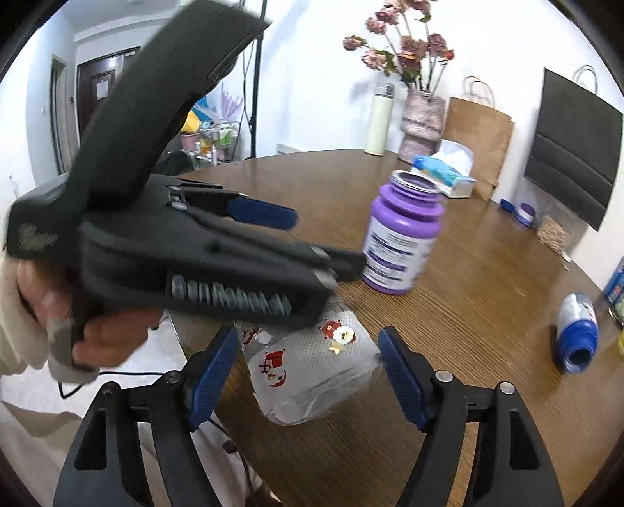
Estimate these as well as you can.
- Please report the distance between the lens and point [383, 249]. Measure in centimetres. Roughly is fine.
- about 18 cm
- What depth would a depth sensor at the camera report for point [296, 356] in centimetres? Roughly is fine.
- about 10 cm
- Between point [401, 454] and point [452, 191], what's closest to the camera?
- point [401, 454]
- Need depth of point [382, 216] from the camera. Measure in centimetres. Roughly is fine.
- about 18 cm
